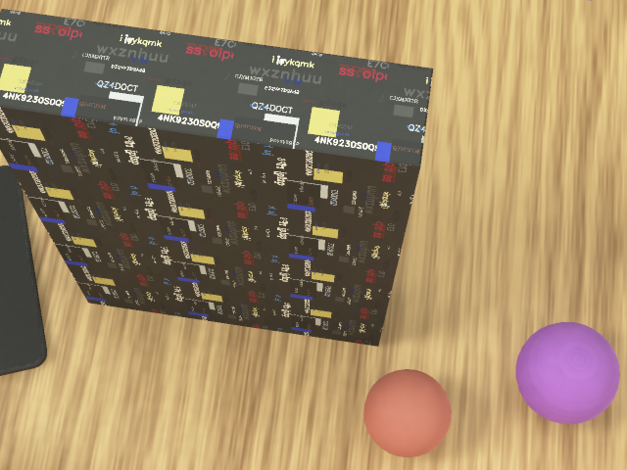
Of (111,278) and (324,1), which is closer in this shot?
(111,278)

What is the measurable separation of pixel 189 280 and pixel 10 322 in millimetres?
151

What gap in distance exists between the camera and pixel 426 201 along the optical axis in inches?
31.94

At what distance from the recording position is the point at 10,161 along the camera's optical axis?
1.845 feet

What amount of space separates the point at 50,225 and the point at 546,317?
0.349 meters

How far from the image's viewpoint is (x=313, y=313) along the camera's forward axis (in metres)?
0.723

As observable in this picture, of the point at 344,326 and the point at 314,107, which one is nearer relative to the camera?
the point at 314,107

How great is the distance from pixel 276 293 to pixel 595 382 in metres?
0.207

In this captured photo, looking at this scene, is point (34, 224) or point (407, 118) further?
point (34, 224)

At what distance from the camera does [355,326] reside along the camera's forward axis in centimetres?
73.5

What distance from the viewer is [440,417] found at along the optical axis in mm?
704

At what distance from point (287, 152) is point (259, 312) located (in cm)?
25.3

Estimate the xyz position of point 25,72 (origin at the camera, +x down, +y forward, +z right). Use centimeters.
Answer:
(-7.4, 51.1, -13.2)

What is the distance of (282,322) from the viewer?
75.2 centimetres

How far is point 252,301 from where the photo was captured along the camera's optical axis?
2.354 feet

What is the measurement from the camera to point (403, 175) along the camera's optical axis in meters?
0.508

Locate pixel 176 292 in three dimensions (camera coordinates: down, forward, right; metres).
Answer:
(0.037, 0.725, -0.089)
